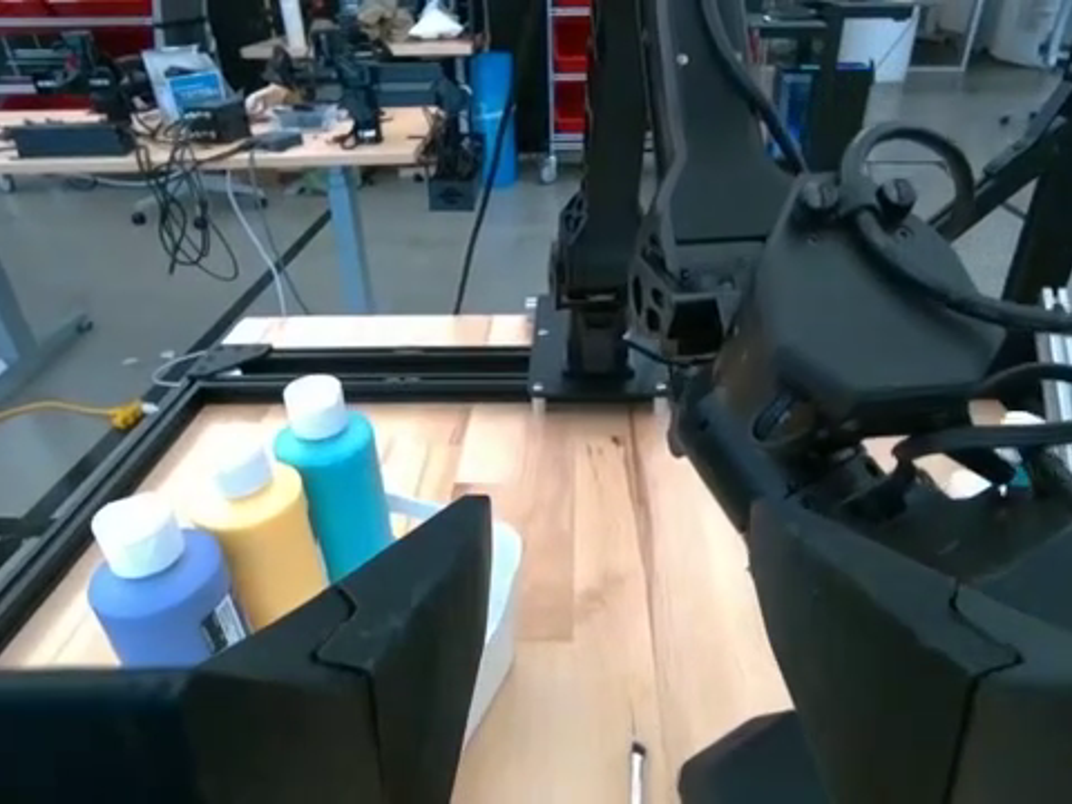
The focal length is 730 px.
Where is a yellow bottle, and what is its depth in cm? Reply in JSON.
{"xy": [249, 512], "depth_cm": 30.1}
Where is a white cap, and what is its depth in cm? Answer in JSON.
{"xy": [135, 523], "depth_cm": 27.0}
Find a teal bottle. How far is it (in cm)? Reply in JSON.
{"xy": [327, 450], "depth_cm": 34.8}
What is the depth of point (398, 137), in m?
1.90
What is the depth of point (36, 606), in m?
0.45
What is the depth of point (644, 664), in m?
0.41
